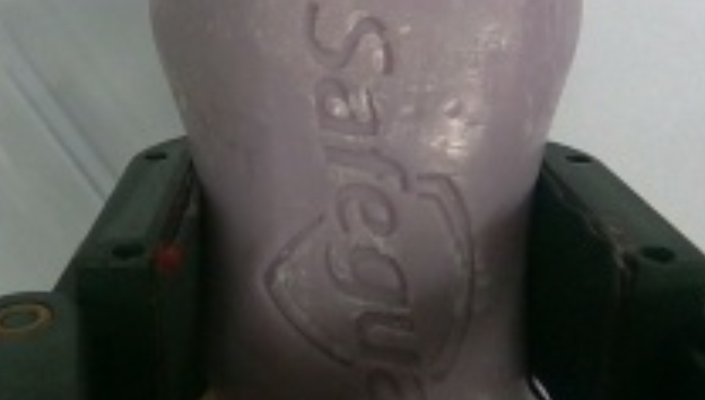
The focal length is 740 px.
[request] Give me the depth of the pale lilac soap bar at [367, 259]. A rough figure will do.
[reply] 7 cm
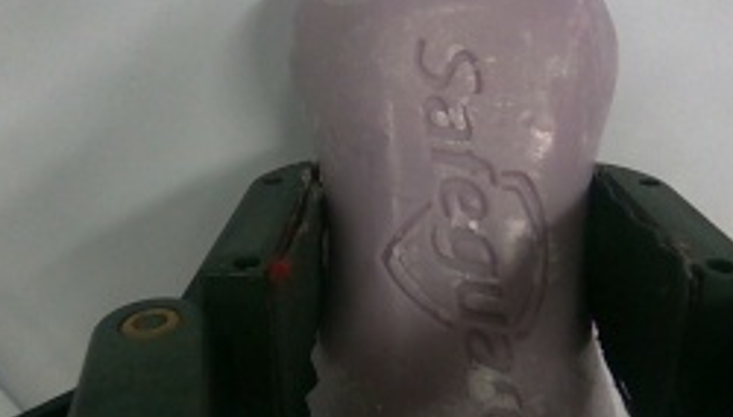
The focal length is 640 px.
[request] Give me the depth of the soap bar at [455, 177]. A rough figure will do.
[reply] 8 cm
